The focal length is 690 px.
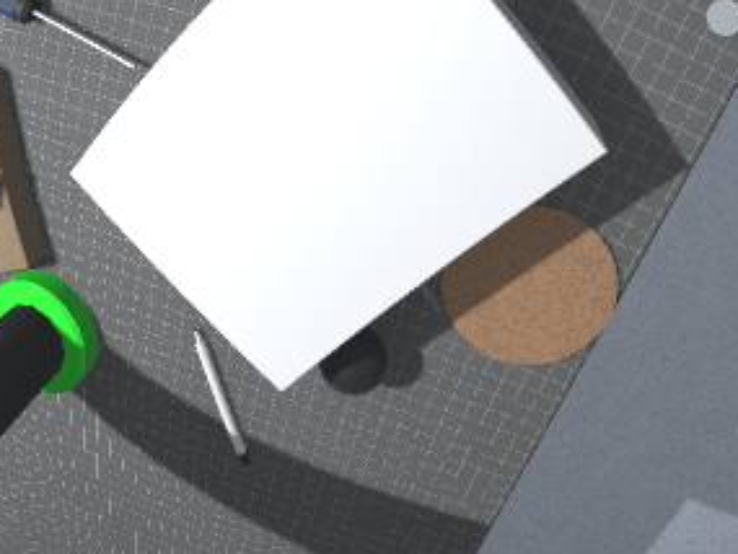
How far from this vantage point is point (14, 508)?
577mm

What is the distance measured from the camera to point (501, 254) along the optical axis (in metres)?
0.376

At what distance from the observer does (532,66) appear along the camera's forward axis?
0.269m

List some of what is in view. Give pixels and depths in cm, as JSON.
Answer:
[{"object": "pen", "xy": [221, 397], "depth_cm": 45.5}, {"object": "box", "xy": [335, 128], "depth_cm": 29.8}, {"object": "ball", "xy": [358, 363], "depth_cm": 38.2}, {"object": "coaster", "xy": [532, 288], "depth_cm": 38.0}, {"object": "coin", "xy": [726, 16], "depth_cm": 29.7}]

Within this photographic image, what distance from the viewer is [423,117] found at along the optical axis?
0.288 meters

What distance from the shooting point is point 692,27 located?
1.003ft

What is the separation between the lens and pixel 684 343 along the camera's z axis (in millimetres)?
1074
